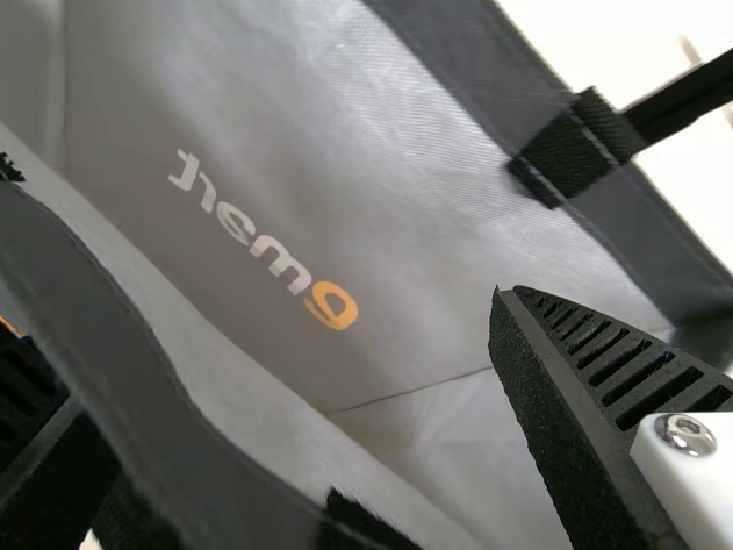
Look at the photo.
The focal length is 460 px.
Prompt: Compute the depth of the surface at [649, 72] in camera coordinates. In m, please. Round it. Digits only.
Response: 0.39

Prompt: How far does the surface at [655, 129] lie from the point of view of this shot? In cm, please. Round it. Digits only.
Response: 41

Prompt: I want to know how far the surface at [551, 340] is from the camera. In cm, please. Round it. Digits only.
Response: 9

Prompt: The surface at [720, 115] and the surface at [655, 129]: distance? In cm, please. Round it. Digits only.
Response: 5

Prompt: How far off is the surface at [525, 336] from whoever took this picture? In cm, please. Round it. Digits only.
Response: 9

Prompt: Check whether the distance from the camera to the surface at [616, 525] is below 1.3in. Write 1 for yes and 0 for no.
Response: 0

